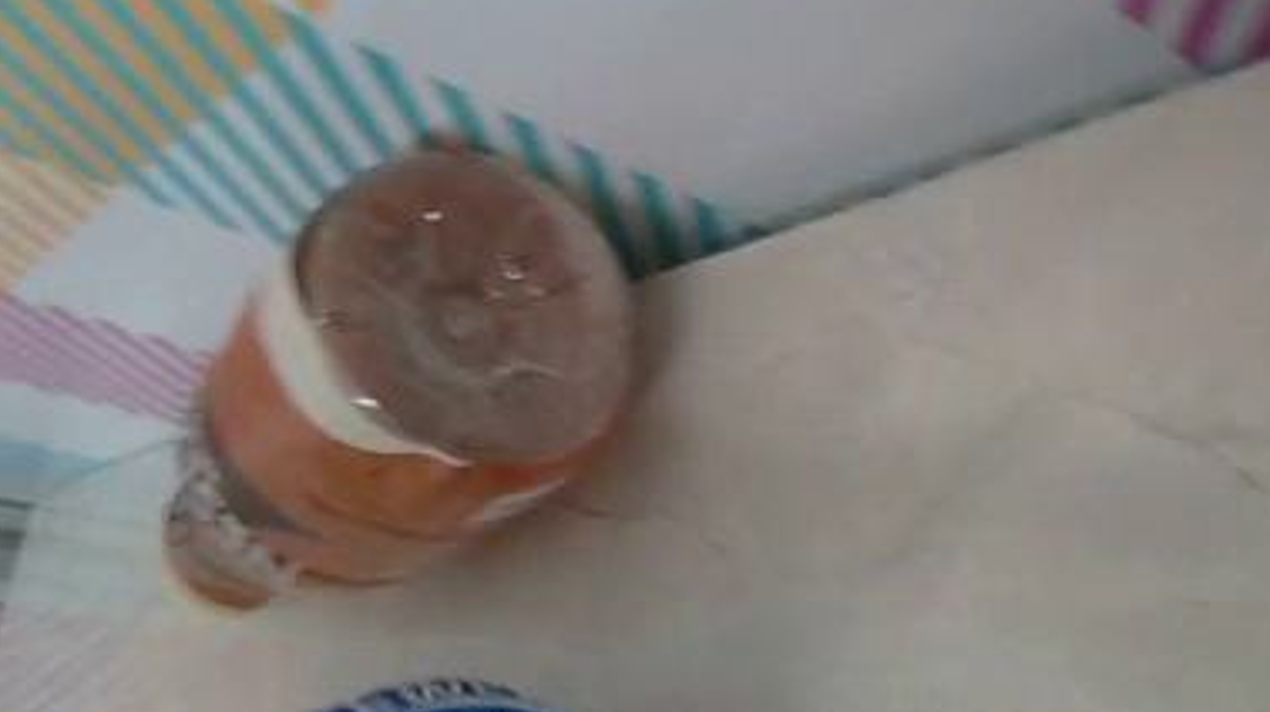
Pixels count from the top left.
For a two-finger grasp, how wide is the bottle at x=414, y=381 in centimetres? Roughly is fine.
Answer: Approx. 5 cm.
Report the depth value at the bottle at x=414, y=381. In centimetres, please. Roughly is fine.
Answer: Approx. 19 cm.
